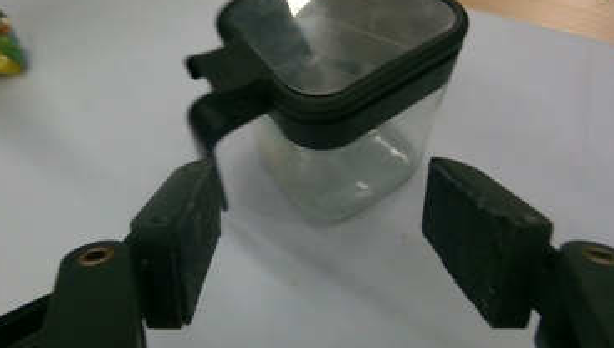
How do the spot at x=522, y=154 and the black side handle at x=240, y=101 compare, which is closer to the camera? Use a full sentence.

In this photo, of the spot at x=522, y=154 and the black side handle at x=240, y=101, the one closer to the camera is the black side handle at x=240, y=101.

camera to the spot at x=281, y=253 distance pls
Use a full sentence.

The z-distance from the camera to the spot at x=281, y=253 is 17.4 cm.

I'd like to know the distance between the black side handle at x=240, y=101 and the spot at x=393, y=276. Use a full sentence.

As the crow flies, the black side handle at x=240, y=101 to the spot at x=393, y=276 is 10.4 cm.

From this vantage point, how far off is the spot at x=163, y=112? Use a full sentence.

The estimated depth of the spot at x=163, y=112 from the camera is 22.7 cm.

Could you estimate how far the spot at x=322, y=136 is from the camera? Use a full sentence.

The camera sees the spot at x=322, y=136 at a depth of 11.7 cm.

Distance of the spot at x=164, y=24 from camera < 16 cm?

No.

